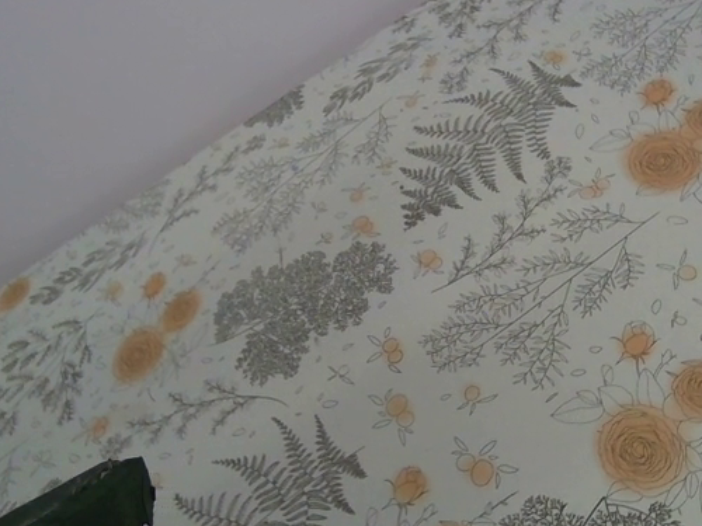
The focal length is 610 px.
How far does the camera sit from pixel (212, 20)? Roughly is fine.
The camera is 47 cm from pixel (212, 20).

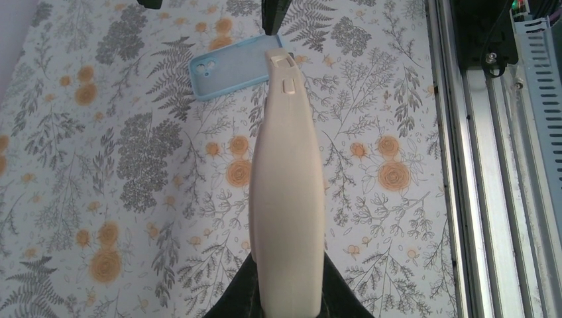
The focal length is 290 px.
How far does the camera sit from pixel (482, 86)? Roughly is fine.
The camera is 38 cm from pixel (482, 86).

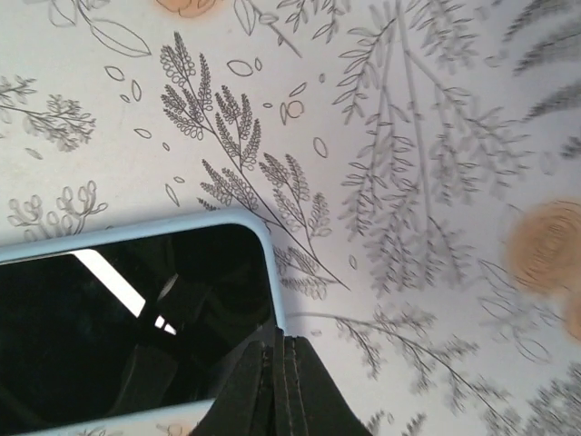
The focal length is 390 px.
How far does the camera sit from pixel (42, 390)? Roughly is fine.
The camera is 14 cm from pixel (42, 390).

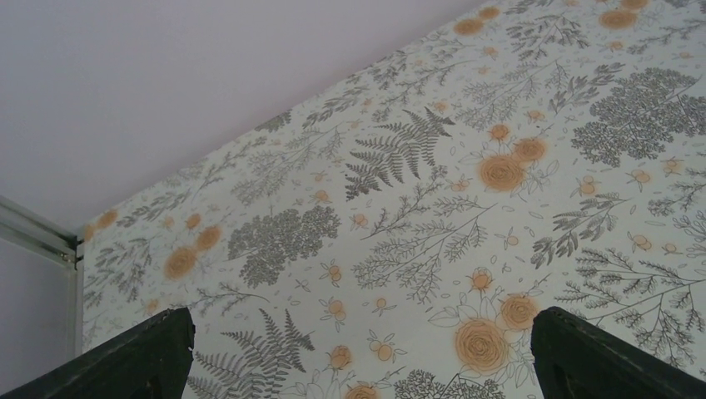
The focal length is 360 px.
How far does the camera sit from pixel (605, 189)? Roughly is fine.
The camera is 33 cm from pixel (605, 189).

